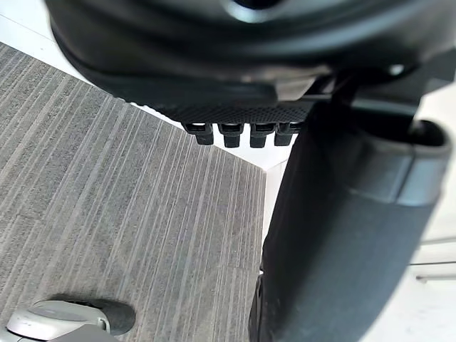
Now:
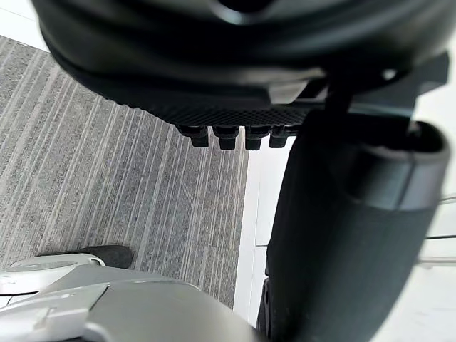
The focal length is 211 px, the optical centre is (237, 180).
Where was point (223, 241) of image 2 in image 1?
[247, 263]
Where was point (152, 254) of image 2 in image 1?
[194, 273]
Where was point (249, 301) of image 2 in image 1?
hidden
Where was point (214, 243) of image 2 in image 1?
[241, 265]
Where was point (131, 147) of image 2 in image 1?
[179, 180]
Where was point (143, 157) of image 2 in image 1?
[187, 189]
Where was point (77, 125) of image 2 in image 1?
[139, 160]
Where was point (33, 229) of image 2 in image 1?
[102, 248]
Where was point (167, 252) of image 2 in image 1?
[205, 272]
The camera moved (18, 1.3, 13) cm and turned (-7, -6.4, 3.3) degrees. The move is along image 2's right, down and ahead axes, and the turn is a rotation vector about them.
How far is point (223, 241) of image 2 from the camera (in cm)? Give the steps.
Match in image 1: (247, 263)
Lens distortion: small
With the camera's turn undone = (247, 263) rotated by (7, 6.4, -3.3) degrees = (274, 234)
Parallax in x = 274 - 223 = 51 px
Pixels from centre = 274 - 237 = 37 px
Depth = (focal length * move right - pixels from centre * move ahead) / parallax = (211 * 18 - 37 * 13) / 51 = (3798 - 481) / 51 = 3317 / 51 = 65.0 cm
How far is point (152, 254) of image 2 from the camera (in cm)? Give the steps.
Match in image 1: (194, 273)
Lens distortion: small
With the camera's turn undone = (194, 273) rotated by (7, 6.4, -3.3) degrees = (224, 244)
Parallax in x = 224 - 152 = 72 px
Pixels from centre = 224 - 237 = -13 px
Depth = (focal length * move right - pixels from centre * move ahead) / parallax = (211 * 18 - (-13) * 13) / 72 = (3798 - (-169)) / 72 = 3967 / 72 = 55.1 cm
